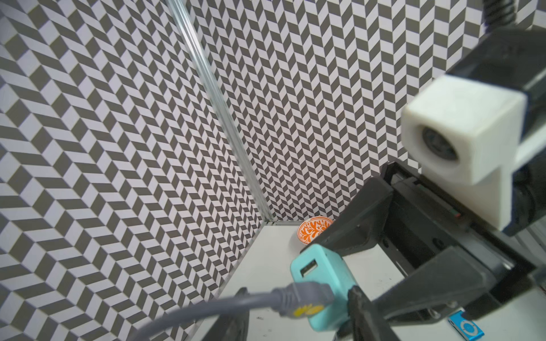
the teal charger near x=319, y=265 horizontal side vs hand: Right.
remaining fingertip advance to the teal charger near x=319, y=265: 0.017 metres.
